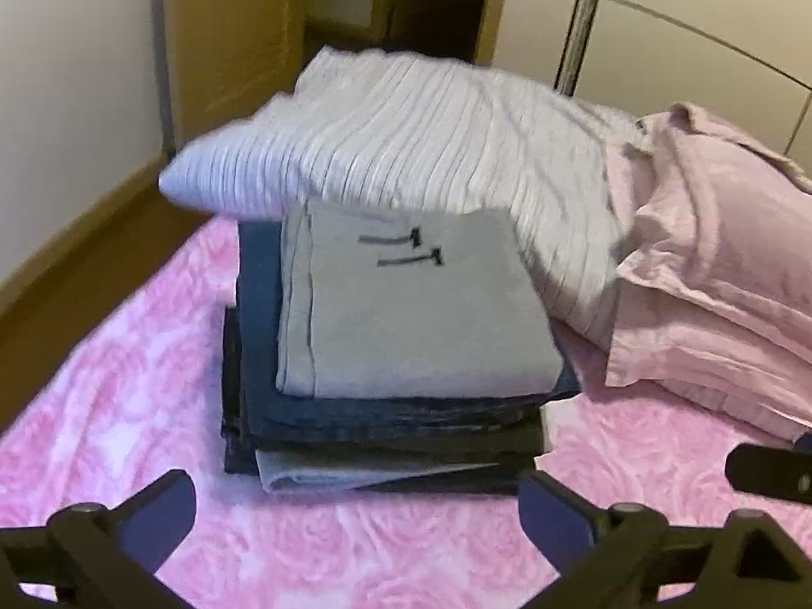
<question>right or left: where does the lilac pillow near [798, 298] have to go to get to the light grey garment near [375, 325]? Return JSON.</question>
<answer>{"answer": "left"}</answer>
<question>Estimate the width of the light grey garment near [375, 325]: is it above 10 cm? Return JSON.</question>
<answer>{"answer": true}</answer>
